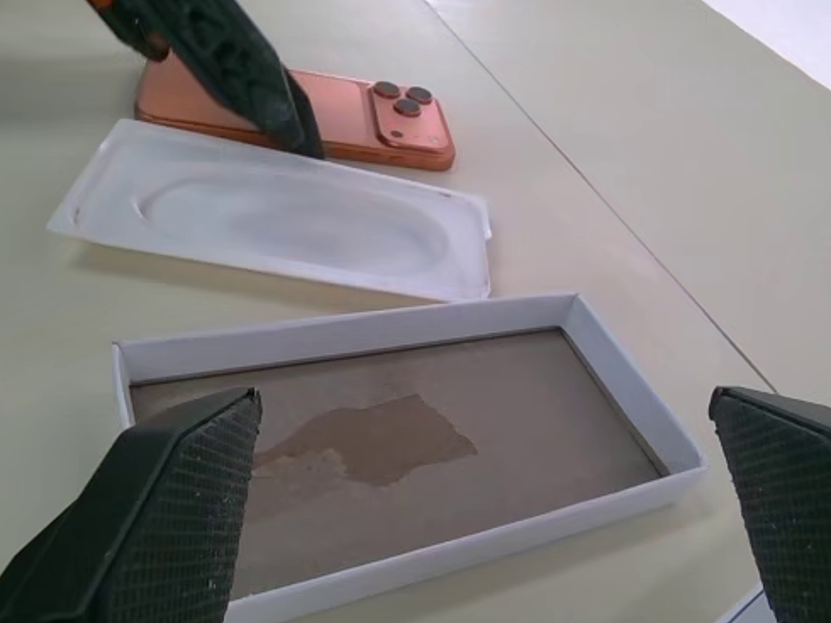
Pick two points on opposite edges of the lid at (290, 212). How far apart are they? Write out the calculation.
Actual span ~ 18.0 cm
Edge pixels: (82, 176), (485, 247)
Span in the image = sqrt((485 - 82)**2 + (247 - 176)**2) = 409 px
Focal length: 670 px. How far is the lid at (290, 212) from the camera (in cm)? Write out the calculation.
Depth = focal length * actual span / span in the image = 670 * 18.0 / 409 = 29.5 cm
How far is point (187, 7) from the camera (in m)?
0.252
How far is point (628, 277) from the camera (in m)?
0.338
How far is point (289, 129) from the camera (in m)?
0.299
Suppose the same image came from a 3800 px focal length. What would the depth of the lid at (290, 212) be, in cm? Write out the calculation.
Depth = focal length * actual span / span in the image = 3800 * 18.0 / 409 = 167.2 cm
